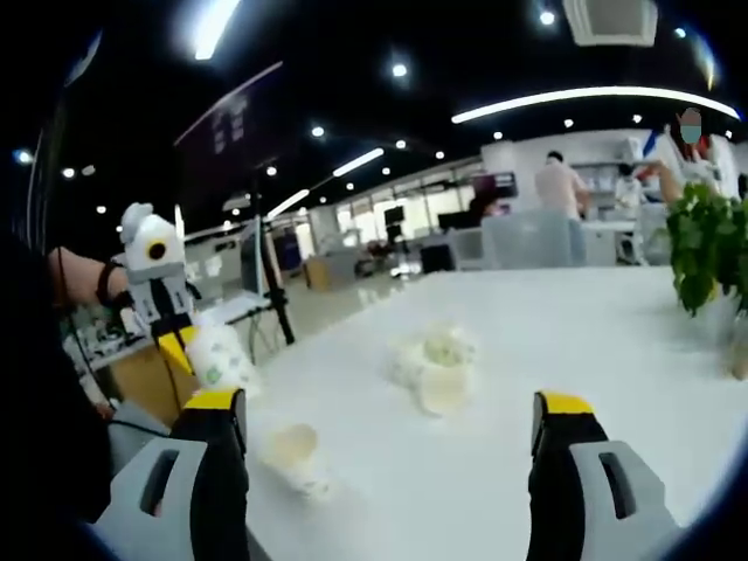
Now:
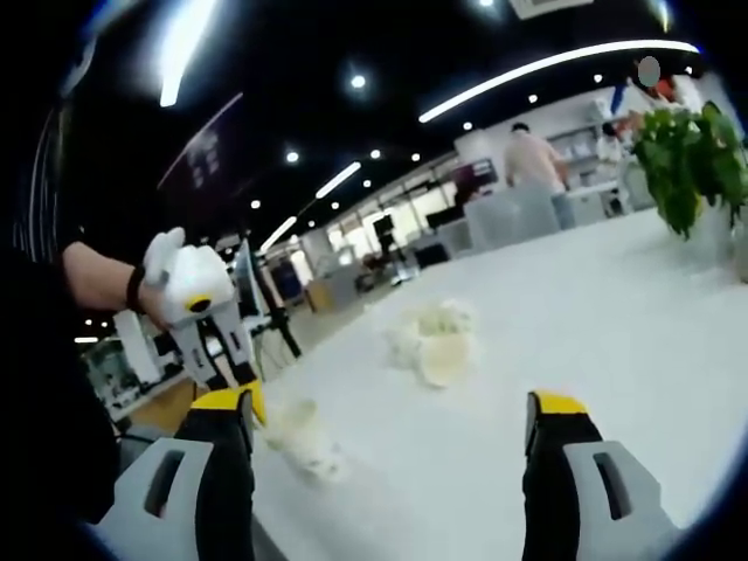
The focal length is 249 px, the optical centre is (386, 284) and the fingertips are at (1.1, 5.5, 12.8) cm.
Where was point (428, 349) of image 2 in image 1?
[430, 376]
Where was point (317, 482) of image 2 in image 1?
[309, 500]
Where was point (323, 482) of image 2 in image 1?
[315, 501]
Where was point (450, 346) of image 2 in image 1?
[452, 376]
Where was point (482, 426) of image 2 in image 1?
[473, 464]
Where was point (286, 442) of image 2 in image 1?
[281, 463]
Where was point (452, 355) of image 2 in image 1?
[453, 385]
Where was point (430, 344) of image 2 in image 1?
[433, 370]
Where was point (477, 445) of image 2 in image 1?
[466, 482]
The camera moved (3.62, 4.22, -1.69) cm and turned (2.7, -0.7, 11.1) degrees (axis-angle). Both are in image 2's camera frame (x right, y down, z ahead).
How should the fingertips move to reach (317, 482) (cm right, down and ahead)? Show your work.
Same point in image 1: (309, 500)
Lens distortion: too large to triangulate
Estimated depth: about 19.7 cm
Right of the camera: about -7.5 cm
Down from the camera: about 21.4 cm
From the fingertips = (right, down, depth) - fingertips = (-7.5, 21.4, 19.7) - (1.1, 5.5, 12.8) = (-8.6, 15.9, 6.9) cm
If I closed now, would that point be between the fingertips? no
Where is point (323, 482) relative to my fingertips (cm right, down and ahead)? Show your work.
Same point in image 1: (315, 501)
Lens distortion: too large to triangulate
Estimated depth: about 19.7 cm
Right of the camera: about -6.8 cm
Down from the camera: about 21.2 cm
From the fingertips = (right, down, depth) - fingertips = (-6.8, 21.2, 19.7) - (1.1, 5.5, 12.8) = (-7.9, 15.7, 6.9) cm
If I closed now, would that point be between the fingertips? no
